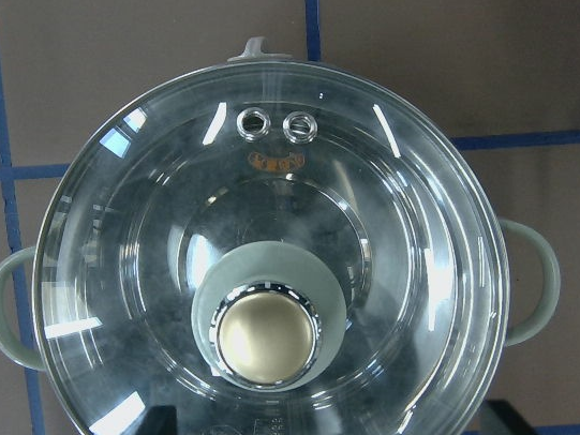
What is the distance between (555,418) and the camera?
1.318 feet

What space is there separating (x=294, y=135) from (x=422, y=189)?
0.07m

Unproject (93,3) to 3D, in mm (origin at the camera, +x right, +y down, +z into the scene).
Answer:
(-145, -158, 369)

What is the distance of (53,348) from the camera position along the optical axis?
0.26m

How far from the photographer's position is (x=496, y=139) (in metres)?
0.38

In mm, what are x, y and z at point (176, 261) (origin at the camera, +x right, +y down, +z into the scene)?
(-64, 25, 281)

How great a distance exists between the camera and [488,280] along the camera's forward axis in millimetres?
252

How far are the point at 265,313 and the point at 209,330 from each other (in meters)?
0.03

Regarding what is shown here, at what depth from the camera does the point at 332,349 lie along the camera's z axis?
0.701 ft

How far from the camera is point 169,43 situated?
0.37 m

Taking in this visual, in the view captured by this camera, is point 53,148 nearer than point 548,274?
No

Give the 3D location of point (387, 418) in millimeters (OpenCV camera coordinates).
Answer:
(54, 111, 270)

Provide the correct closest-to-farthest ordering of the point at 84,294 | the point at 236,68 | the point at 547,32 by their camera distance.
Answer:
the point at 236,68 → the point at 84,294 → the point at 547,32

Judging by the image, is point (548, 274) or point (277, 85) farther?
point (548, 274)

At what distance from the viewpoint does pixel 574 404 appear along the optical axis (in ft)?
1.31

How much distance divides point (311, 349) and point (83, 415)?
142mm

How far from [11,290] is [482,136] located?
0.39 m

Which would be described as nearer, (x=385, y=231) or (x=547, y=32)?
(x=385, y=231)

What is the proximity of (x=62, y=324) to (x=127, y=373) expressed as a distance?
45mm

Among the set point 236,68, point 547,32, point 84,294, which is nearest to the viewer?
point 236,68

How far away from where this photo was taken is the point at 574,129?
0.38m

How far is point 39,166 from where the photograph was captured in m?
0.38

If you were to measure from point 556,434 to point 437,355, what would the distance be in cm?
22.1
